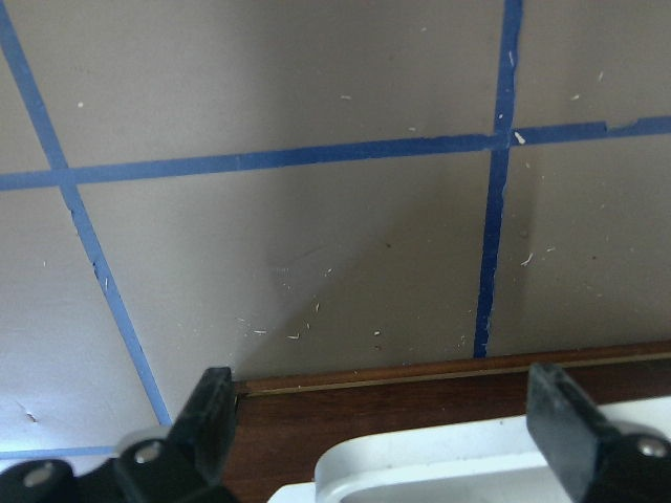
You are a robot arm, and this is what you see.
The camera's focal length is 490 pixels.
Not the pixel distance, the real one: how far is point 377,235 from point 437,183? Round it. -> roughly 5 cm
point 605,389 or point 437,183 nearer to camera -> point 437,183
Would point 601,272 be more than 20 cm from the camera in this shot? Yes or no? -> yes
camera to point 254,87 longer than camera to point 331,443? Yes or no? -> no
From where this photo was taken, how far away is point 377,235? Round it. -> roughly 29 cm
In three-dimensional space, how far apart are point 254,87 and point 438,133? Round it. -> roughly 10 cm
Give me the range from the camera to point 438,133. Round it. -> roughly 26 cm
